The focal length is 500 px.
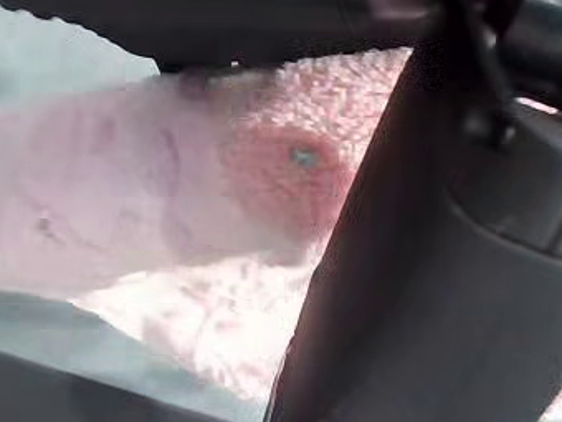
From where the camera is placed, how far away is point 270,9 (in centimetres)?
6.3

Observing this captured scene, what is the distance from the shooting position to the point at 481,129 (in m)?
0.047

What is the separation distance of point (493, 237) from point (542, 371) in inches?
0.71

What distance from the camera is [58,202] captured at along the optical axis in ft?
0.503

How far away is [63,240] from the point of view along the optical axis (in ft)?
0.519

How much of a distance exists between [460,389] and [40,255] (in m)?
0.142

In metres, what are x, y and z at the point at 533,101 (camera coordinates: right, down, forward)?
(0.027, -0.012, 0.049)

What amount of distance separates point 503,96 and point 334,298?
1.35 inches

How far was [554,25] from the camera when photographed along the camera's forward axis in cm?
4.5

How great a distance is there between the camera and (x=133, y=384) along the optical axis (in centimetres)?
58.7

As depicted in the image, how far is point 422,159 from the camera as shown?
0.176 ft

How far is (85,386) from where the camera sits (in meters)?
0.628

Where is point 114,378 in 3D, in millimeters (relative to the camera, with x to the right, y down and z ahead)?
(-186, 188, 599)

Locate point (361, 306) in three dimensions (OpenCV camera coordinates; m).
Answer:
(0.010, 0.012, 0.061)

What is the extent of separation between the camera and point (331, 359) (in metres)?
0.066
